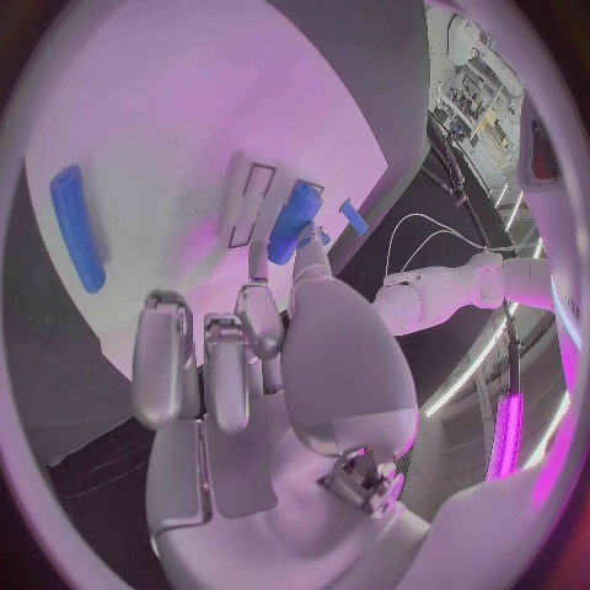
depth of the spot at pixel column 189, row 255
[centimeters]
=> The depth of the spot at pixel column 189, row 255 is 10.7 centimeters.
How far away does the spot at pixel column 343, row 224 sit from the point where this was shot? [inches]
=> Along the camera's viewing axis, the spot at pixel column 343, row 224 is 11.5 inches out.
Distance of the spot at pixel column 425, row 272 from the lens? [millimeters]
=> The distance from the camera to the spot at pixel column 425, row 272 is 307 millimeters.
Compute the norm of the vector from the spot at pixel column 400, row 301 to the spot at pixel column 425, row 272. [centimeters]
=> Taking depth into account, the spot at pixel column 400, row 301 and the spot at pixel column 425, row 272 are 9.9 centimeters apart.
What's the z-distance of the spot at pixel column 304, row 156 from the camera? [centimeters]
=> From where the picture was taken, the spot at pixel column 304, row 156 is about 11.4 centimeters away.
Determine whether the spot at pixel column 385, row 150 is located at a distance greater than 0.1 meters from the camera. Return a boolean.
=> True
